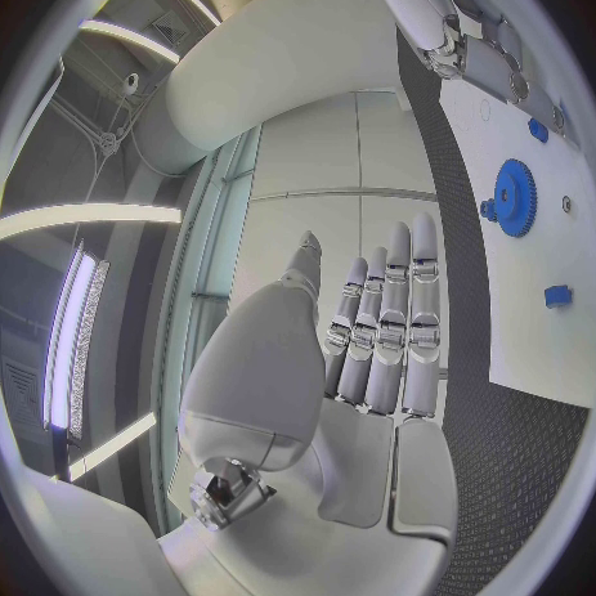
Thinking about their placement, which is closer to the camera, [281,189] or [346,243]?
[346,243]

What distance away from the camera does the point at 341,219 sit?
1.003 metres

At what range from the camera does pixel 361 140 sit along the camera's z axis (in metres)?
1.024

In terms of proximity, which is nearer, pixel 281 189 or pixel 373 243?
pixel 373 243

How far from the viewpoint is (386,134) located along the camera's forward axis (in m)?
0.964

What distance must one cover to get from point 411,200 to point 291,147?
0.961 m

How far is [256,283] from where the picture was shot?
1.137m

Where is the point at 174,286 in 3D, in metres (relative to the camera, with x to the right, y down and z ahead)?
(-1.189, -0.088, 1.444)

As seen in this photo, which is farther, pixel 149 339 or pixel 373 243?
pixel 149 339

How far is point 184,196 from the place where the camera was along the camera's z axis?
149.5cm

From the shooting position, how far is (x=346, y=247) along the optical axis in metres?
0.969

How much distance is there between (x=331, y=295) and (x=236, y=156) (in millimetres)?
1970

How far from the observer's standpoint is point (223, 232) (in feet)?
5.841

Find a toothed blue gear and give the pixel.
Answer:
[514,198]

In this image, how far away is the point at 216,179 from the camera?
174.8 centimetres

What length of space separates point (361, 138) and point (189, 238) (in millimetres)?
1699

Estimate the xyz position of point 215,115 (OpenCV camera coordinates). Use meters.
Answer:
(-0.684, -1.201, 1.051)

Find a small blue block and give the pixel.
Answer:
[556,296]

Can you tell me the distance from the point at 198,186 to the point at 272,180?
35.33 inches
